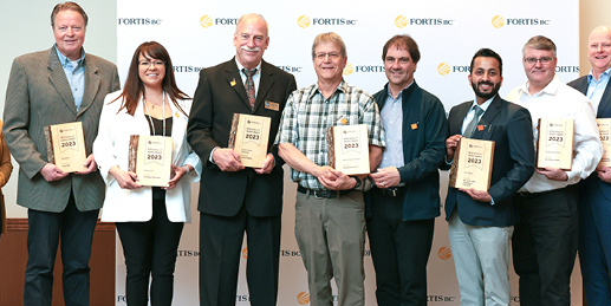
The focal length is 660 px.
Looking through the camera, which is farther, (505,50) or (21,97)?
(505,50)

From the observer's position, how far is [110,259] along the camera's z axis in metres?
4.67

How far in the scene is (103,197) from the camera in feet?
11.5

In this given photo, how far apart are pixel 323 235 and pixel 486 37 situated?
181 centimetres

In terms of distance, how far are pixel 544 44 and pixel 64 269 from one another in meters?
2.68

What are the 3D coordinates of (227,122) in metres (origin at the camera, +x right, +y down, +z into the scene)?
(-0.37, -0.15, 3.24)

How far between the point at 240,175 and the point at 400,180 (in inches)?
30.0

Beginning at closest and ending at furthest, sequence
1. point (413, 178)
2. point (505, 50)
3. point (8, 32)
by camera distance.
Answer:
point (413, 178) < point (505, 50) < point (8, 32)

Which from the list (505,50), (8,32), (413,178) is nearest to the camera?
(413,178)

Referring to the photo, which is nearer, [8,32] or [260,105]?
[260,105]

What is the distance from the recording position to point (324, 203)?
3.14 meters

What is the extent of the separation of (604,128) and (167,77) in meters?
2.20

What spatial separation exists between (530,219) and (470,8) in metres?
1.53

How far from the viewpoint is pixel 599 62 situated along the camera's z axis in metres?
3.35

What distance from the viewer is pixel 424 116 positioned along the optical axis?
3.15 metres

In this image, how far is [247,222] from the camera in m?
3.28

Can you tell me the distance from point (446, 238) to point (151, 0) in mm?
2429

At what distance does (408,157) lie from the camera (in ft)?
10.3

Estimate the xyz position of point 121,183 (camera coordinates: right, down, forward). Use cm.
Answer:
(-86, 14, 321)

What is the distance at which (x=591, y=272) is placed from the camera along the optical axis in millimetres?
3390

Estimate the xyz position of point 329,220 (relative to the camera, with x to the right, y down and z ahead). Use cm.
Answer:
(12, 32, 314)

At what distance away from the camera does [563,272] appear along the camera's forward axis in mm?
3144

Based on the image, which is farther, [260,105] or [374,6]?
[374,6]
